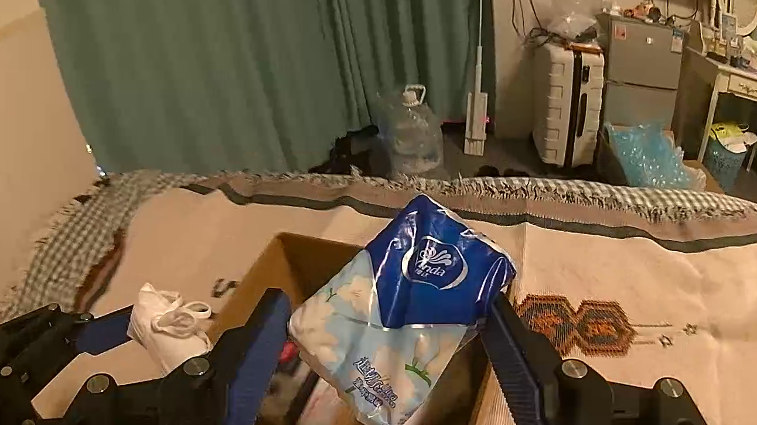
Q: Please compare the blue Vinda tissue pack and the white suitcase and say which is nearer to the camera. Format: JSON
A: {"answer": "blue Vinda tissue pack"}
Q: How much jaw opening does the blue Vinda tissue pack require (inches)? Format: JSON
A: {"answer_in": 1.7}
